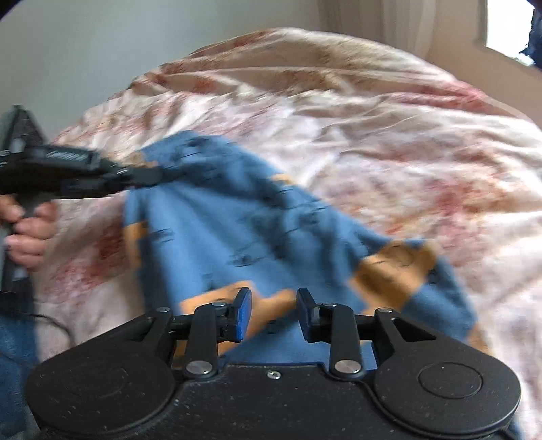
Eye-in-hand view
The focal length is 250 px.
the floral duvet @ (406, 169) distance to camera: 23.0 cm
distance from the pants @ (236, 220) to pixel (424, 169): 19.4 cm
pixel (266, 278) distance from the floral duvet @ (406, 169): 17.8 cm
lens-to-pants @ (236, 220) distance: 22.0 cm
